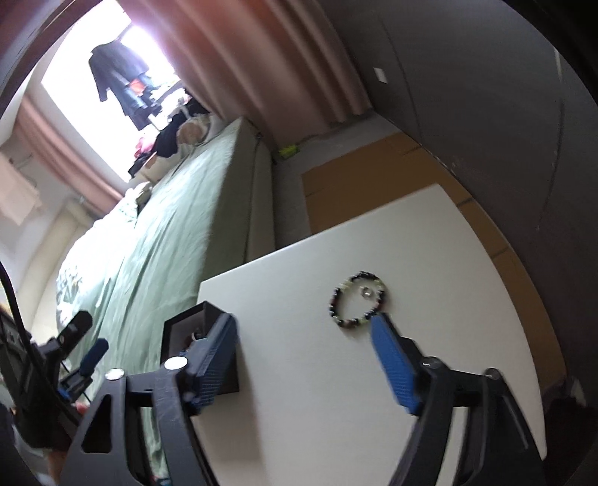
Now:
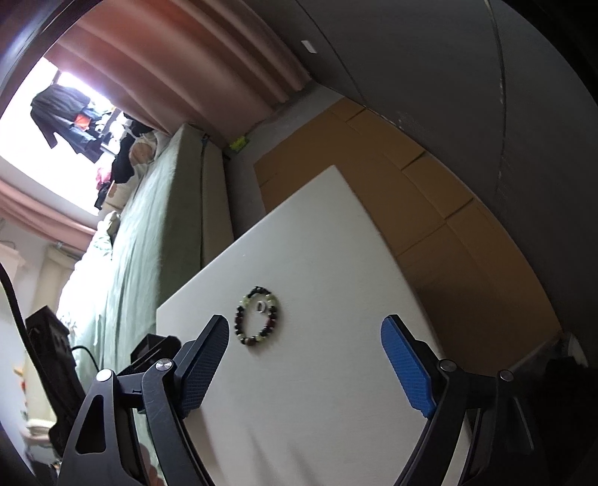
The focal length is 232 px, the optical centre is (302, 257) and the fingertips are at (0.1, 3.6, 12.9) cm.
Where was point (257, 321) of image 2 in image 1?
[358, 305]
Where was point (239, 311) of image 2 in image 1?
[337, 294]
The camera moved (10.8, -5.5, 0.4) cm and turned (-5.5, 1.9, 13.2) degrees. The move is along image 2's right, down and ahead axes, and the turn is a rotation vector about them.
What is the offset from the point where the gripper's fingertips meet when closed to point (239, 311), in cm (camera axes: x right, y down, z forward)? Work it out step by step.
Match in image 1: (337, 294)
Lens distortion: small
Corrected for the turn = (337, 294) rotated by (5.5, -1.9, -13.2) degrees = (334, 264)
Disparity in x = 334 - 239 = 95 px
Pixels from centre = 334 - 302 = 32 px
Depth = (focal length * move right - pixels from centre * move ahead) / disparity = (232 * 10.8 - 32 * 0.4) / 95 = (2505.6 - 12.8) / 95 = 2492.8 / 95 = 26.2 cm
Right of the camera: about -7.5 cm
Down from the camera: about 6.5 cm
Offset = (right, down, depth) - fingertips = (-7.5, 6.5, 26.2) - (0.1, 3.6, 12.9) = (-7.6, 2.9, 13.3) cm
Between the fingers? no
